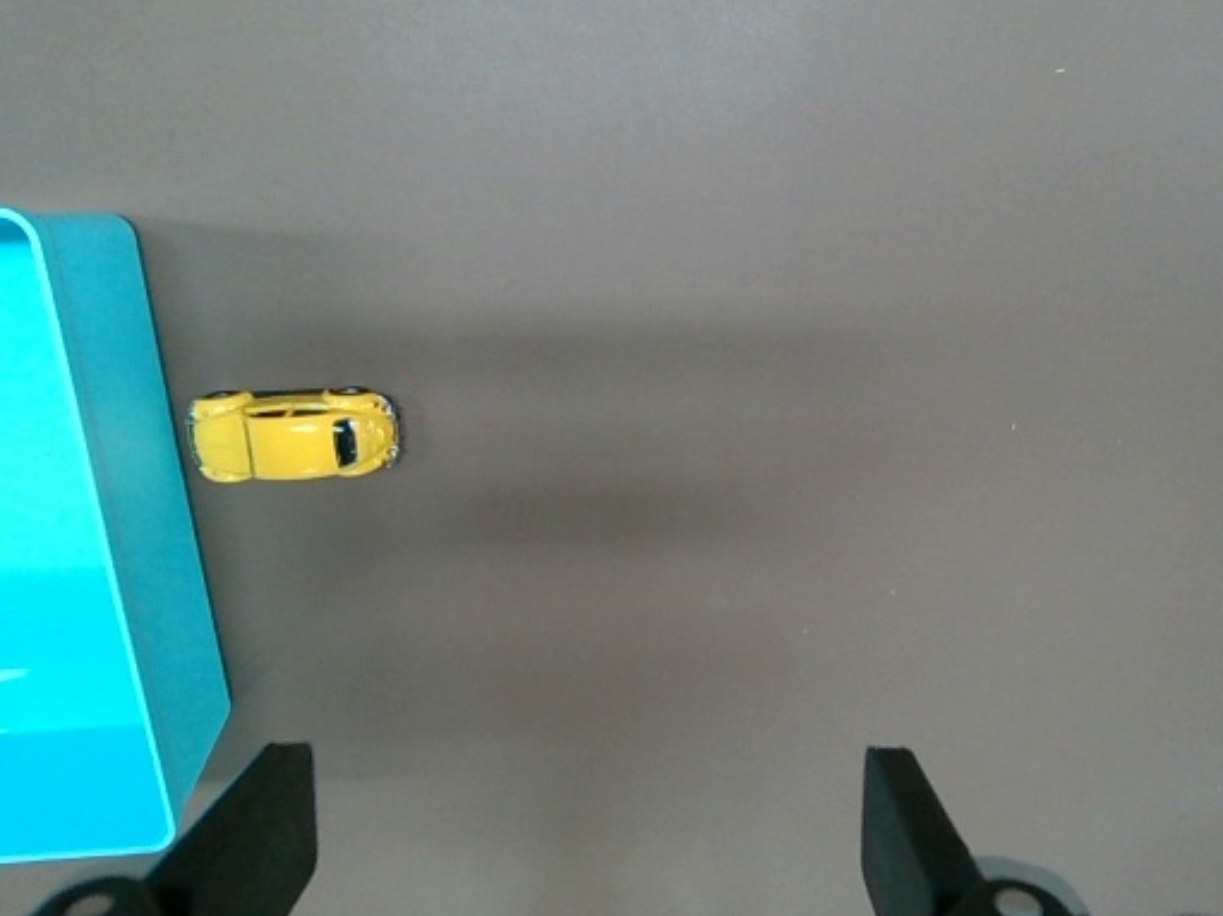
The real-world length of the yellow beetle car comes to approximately 10.8 centimetres.
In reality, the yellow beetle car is 4.6 centimetres wide.
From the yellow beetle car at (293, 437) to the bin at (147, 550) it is 8.9 centimetres.
